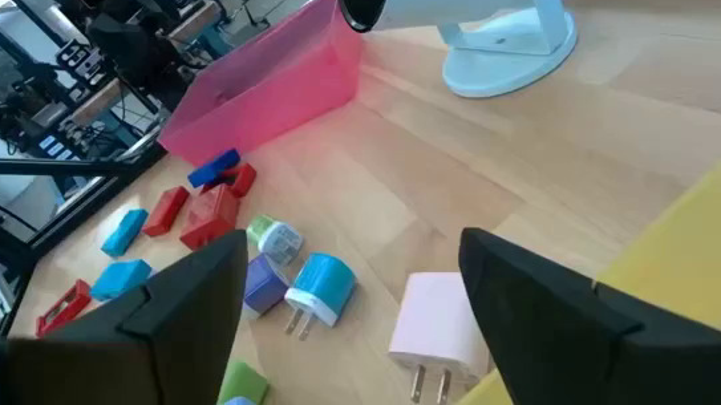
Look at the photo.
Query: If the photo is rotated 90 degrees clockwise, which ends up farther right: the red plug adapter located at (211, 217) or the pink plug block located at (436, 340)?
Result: the red plug adapter
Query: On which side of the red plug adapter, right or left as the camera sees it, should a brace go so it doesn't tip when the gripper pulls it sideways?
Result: right
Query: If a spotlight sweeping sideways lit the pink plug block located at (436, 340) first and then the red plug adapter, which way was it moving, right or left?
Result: left
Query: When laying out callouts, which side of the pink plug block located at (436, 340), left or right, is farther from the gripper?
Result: right
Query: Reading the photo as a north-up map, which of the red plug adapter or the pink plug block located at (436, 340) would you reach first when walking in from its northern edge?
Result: the red plug adapter
